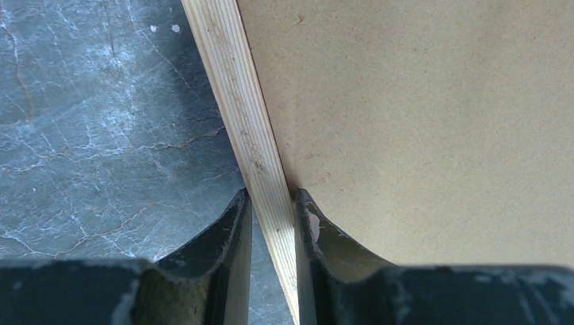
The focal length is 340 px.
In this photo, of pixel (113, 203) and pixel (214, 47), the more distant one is pixel (113, 203).
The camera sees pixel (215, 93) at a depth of 12.1 centimeters.
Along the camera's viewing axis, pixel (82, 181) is 13.5 centimeters out.
